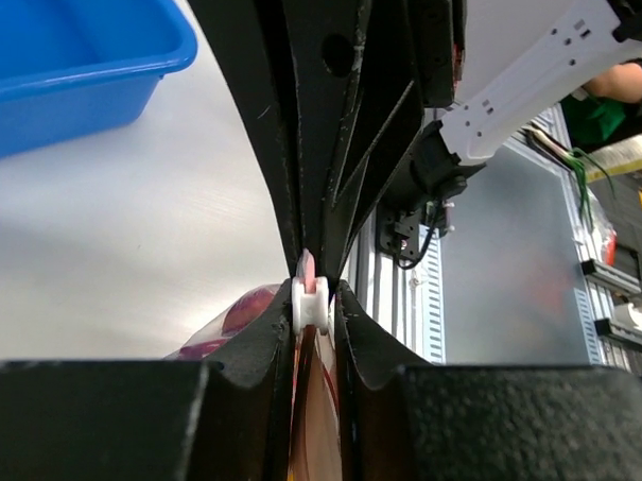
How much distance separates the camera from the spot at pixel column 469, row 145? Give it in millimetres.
The camera sees the spot at pixel column 469, row 145 at a depth of 465 millimetres.

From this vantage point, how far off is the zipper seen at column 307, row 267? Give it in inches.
The camera is separated from the zipper seen at column 307, row 267 by 5.0 inches.

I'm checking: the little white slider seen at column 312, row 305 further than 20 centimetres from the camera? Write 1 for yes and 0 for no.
0

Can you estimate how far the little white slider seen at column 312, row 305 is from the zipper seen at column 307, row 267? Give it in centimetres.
distance from the zipper seen at column 307, row 267 to the little white slider seen at column 312, row 305 is roughly 1.2 centimetres

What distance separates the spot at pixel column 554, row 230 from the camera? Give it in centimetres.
The spot at pixel column 554, row 230 has a depth from the camera of 81.6 centimetres.

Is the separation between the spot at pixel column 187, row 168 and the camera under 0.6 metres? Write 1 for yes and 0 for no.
1

